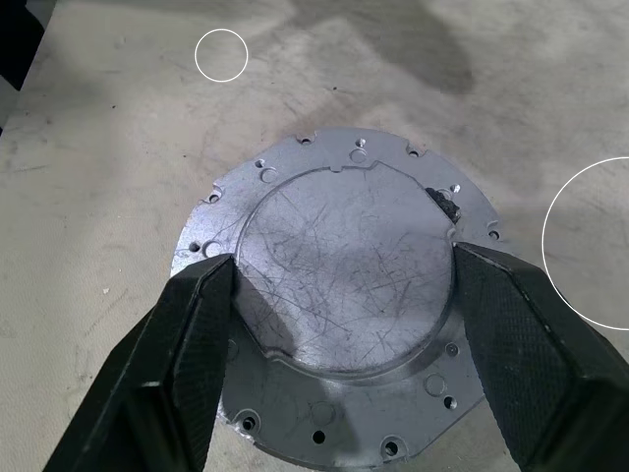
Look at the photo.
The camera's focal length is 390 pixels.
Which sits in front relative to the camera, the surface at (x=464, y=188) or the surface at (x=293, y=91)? the surface at (x=464, y=188)
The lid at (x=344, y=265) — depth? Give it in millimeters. approx. 101 millimetres
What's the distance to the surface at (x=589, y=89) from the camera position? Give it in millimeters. approx. 174 millimetres
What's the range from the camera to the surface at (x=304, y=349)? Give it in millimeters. approx. 93 millimetres
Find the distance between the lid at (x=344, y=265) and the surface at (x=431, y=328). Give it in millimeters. approx. 27 millimetres
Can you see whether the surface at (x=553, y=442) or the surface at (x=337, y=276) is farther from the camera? the surface at (x=337, y=276)
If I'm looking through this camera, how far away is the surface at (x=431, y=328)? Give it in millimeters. approx. 96 millimetres
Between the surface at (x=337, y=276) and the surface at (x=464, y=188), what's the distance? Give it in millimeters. approx. 49 millimetres
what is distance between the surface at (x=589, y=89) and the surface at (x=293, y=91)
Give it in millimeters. approx. 136 millimetres
